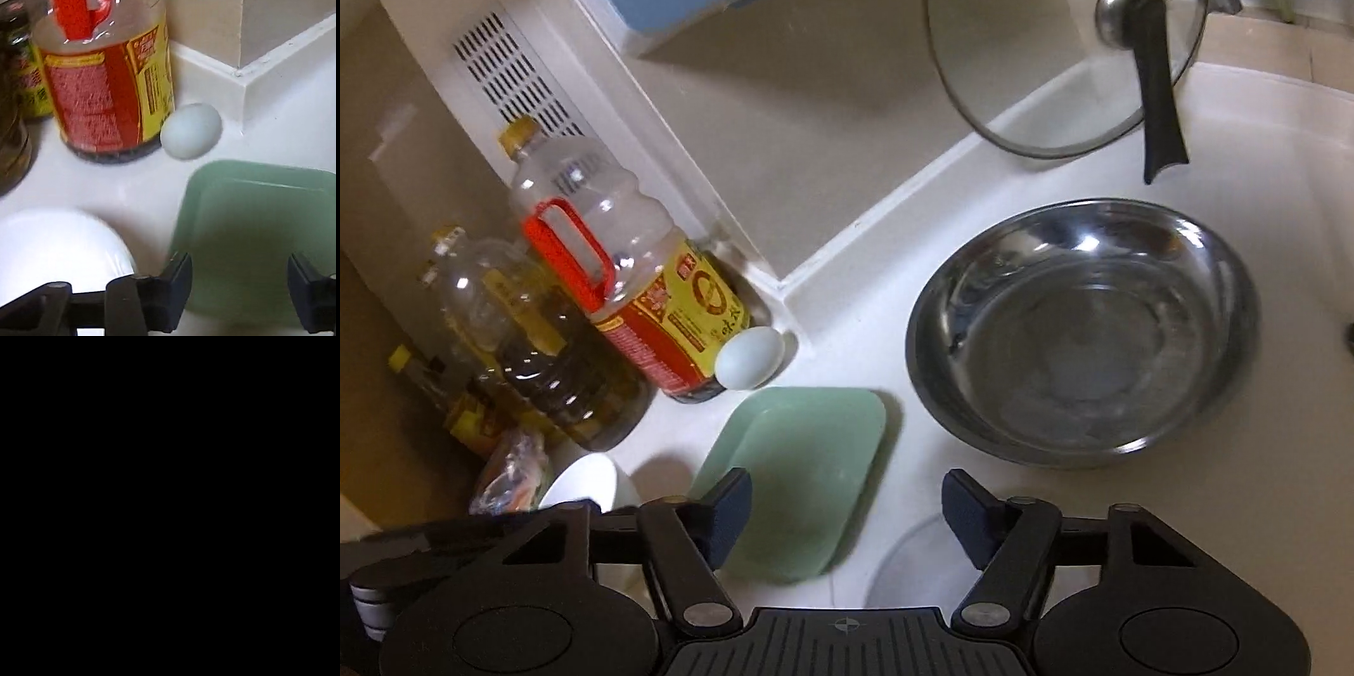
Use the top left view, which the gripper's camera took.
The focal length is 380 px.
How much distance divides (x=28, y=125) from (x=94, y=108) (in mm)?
145

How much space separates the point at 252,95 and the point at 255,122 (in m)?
0.033

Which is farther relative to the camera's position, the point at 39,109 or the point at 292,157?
the point at 39,109

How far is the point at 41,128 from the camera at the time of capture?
15.16 inches

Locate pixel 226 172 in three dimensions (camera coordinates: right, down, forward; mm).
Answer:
(49, 4, 313)

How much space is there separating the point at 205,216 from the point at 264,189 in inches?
2.18

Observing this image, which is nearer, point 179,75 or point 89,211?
point 89,211

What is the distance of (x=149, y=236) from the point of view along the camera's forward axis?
285 millimetres

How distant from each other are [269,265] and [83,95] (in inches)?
7.27

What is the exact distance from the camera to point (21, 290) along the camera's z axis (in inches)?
8.70

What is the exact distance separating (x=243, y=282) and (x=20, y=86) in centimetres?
27.7

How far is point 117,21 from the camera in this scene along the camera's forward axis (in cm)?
24.6

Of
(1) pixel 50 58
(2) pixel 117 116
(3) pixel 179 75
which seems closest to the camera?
(1) pixel 50 58

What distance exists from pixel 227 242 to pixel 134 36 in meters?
0.163

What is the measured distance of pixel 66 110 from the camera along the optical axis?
29.6 centimetres

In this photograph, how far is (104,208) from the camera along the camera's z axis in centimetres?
30.8

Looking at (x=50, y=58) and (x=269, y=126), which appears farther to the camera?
(x=269, y=126)

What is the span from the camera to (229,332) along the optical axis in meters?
0.226

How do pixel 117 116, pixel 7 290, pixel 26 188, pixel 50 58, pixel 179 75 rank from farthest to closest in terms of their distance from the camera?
pixel 179 75
pixel 26 188
pixel 117 116
pixel 50 58
pixel 7 290

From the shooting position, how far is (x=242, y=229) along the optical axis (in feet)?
0.912

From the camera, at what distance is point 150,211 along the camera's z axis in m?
0.300

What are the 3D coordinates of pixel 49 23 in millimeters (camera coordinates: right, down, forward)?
(-89, -101, 248)

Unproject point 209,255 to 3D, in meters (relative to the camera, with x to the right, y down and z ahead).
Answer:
(0.029, 0.063, 0.266)
